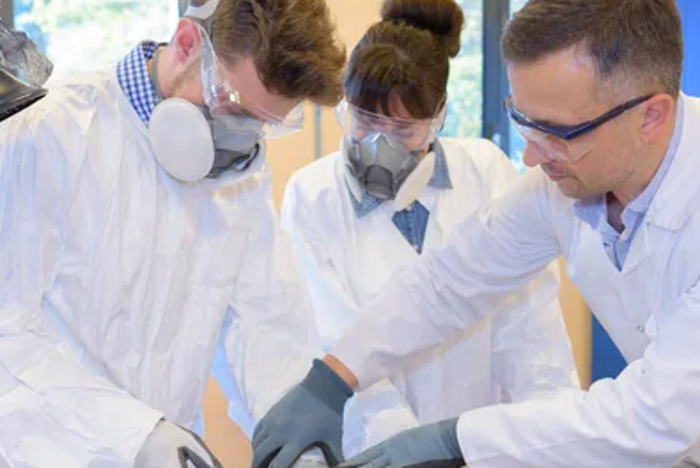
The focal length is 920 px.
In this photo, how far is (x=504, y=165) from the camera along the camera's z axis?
209 cm

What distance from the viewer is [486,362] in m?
1.96

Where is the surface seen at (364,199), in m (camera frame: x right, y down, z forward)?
(0.03, -0.07, 1.91)

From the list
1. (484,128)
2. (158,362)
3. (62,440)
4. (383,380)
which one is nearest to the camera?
(62,440)

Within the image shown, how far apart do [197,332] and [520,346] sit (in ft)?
2.41

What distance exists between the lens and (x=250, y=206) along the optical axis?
162 cm

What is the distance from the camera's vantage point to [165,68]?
1.46m

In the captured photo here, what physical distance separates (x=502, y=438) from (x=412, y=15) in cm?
92

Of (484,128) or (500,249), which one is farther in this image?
(484,128)

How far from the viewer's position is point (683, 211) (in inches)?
50.1

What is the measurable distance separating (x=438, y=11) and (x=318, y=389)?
0.79 m

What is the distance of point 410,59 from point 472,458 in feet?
2.63

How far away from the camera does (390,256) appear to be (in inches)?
75.9

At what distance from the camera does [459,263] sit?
1.63 m

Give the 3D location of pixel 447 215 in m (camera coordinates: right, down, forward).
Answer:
(0.21, -0.04, 1.98)

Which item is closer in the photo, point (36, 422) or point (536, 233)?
point (36, 422)

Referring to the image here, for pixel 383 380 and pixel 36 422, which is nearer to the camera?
pixel 36 422

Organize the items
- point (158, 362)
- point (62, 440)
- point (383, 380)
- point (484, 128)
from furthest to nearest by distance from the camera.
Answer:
point (484, 128), point (383, 380), point (158, 362), point (62, 440)

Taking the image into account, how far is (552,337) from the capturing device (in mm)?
1921

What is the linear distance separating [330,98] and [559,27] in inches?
15.0

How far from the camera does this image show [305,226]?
1940mm

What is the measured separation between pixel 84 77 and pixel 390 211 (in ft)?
2.32

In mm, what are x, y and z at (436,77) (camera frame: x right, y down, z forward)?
(167, -300, 1773)
